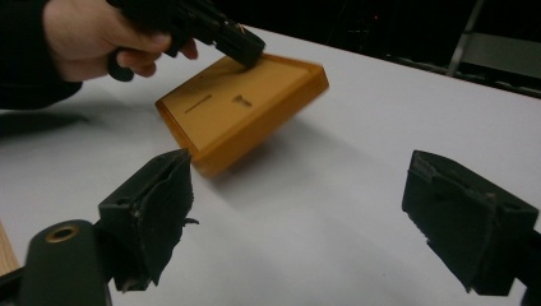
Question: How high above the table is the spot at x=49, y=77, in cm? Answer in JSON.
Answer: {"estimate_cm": 6.7}

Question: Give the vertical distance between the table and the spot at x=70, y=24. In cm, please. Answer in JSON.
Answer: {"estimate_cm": 11.2}

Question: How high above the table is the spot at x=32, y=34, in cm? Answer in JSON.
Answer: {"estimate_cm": 10.4}

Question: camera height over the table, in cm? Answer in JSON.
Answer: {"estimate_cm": 16.9}

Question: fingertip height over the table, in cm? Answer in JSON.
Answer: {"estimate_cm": 9.3}

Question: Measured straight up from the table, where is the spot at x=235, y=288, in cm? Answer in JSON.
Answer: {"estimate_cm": 0.0}

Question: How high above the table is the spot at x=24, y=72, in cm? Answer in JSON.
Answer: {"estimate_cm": 7.4}

